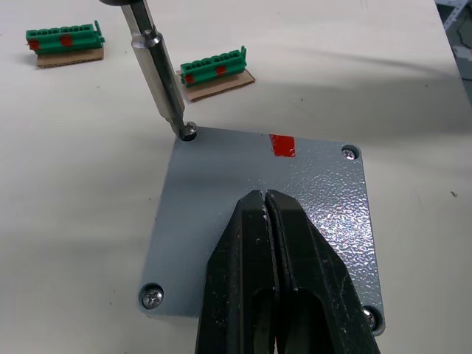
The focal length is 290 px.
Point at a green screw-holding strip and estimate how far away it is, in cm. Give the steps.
Location: (226, 64)
Edge pixels: (180, 77), (245, 58)
Size in pixels = sqrt((245 - 180)**2 + (77 - 58)**2) = 68 px
Real size ~ 4.6 cm
Distance from the camera = focal length * real size / size in pixels = 290 * 4.6 / 68 = 19.6 cm
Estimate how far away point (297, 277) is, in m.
0.060
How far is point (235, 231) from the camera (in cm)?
8.0
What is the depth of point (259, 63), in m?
0.228
